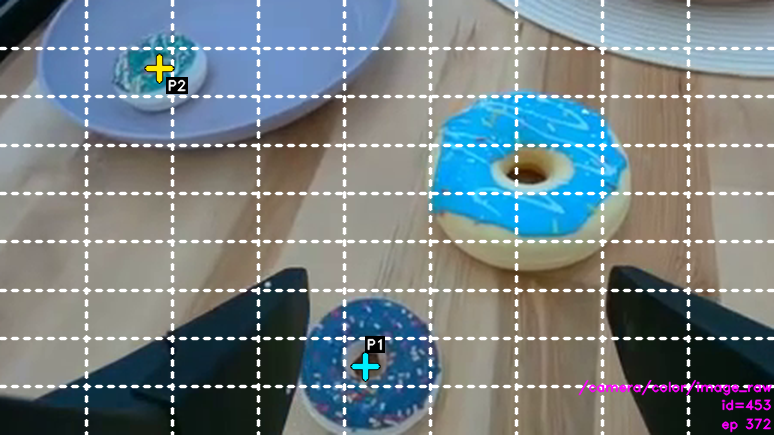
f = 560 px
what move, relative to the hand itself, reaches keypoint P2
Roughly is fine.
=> Left: 14 cm; up: 2 cm; forward: 19 cm.
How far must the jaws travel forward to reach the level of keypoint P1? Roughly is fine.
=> 7 cm.
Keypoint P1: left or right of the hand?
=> Left.
